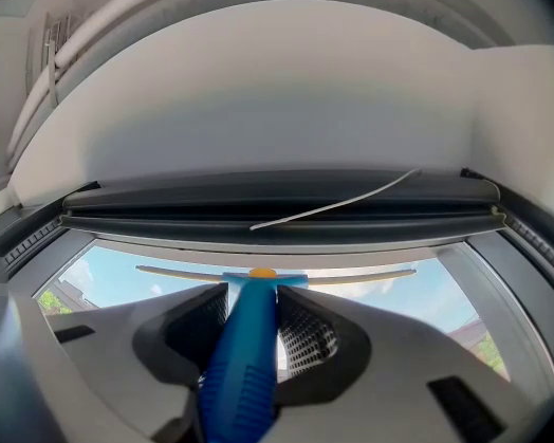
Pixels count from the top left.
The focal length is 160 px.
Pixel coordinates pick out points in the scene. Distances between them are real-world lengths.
The segment joining pixel (160, 109) and pixel (251, 229) has a length of 24.8 centimetres.
The segment joining pixel (213, 133) and pixel (374, 127) has a length of 25.0 centimetres.
The segment joining pixel (199, 309) and pixel (316, 315) has a length of 6.1 centimetres.
Comparing how far pixel (213, 133) and pixel (251, 229) are from the camera, the nearer is pixel (251, 229).
Along the camera's viewing axis, pixel (374, 127) is 20.5 centimetres out.
Pixel (160, 109) is at a depth of 17.4 centimetres.
Pixel (199, 309) is at a depth of 7.3 centimetres.
